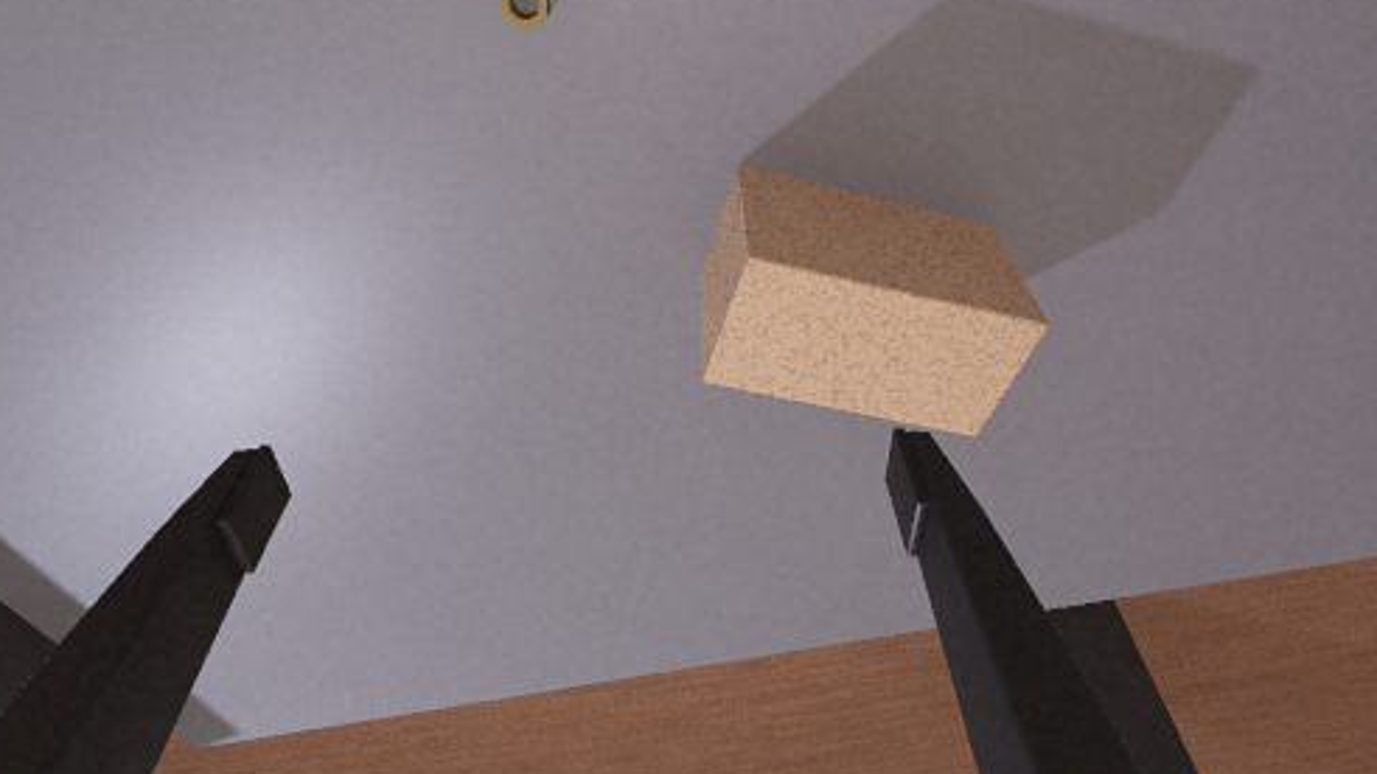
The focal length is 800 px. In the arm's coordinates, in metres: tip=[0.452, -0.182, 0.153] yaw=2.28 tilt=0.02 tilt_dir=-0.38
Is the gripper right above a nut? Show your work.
Nut: at (520, 15)
Spot straight below the gripper: (641, 56)
Error right in the picture: about -0.043 m
Error up in the picture: about 0.018 m
Picture right, in the arm's axes = (cos(yaw), sin(yaw)) = (cos(2.28), sin(2.28)) = (-0.651, 0.759)
Picture up, in the arm's axes = (-sin(yaw), cos(yaw)) = (-0.759, -0.651)
Move = error right * picture right + error up * picture up = -0.043 * (-0.651, 0.759) + 0.018 * (-0.759, -0.651) = (0.014, -0.044) m
Goal = tip + move = (0.452, -0.182) + (0.014, -0.044) = (0.466, -0.226) m
Length of the move = sqrt(0.014^2 + (-0.044)^2) = 0.046 m
Lined up (within 0.02 m)? 0.046 >= 0.02, so no
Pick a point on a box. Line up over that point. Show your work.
Box: at (862, 304)
Spot straight below the gripper: (641, 56)
Error right in the picture: about 0.077 m
Error up in the picture: about -0.066 m
Picture right, in the arm's axes = (cos(yaw), sin(yaw)) = (cos(2.28), sin(2.28)) = (-0.651, 0.759)
Picture up, in the arm's axes = (-sin(yaw), cos(yaw)) = (-0.759, -0.651)
Move = error right * picture right + error up * picture up = 0.077 * (-0.651, 0.759) + (-0.066) * (-0.759, -0.651) = (0.000, 0.101) m
Goal = tip + move = (0.452, -0.182) + (0.000, 0.101) = (0.452, -0.081) m
Length of the move = sqrt(0.000^2 + 0.101^2) = 0.101 m
Lined up before the move (within 0.02 m)? 0.101 >= 0.02, so no
